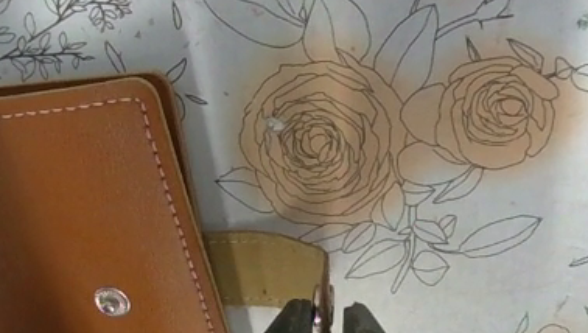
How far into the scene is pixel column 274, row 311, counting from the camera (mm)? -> ~179 mm
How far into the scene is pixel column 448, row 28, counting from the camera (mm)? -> ~149 mm
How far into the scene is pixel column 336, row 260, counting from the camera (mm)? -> ~171 mm
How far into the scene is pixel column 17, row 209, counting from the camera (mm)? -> ~158 mm
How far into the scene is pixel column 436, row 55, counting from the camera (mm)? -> ~151 mm
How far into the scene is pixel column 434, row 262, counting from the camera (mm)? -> ~166 mm
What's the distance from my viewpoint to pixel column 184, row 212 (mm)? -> ~149 mm
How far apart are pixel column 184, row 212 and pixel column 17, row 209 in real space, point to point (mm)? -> ~40 mm
